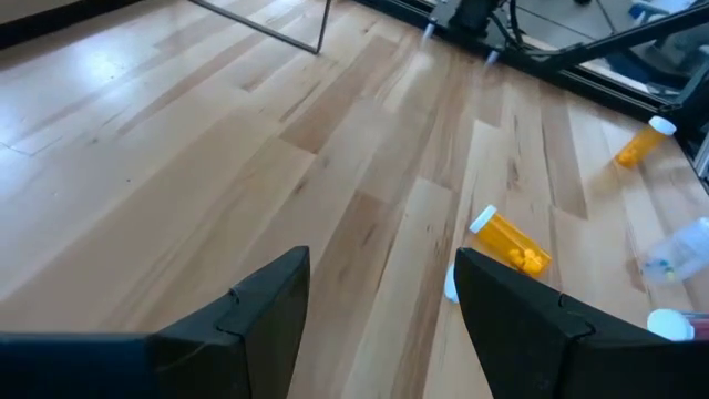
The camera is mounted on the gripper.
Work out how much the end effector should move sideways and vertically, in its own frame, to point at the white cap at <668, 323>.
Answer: right by 223 mm, then down by 120 mm
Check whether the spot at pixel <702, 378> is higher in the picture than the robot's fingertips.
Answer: no
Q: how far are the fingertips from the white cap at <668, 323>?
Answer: about 282 mm
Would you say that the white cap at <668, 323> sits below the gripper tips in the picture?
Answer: yes
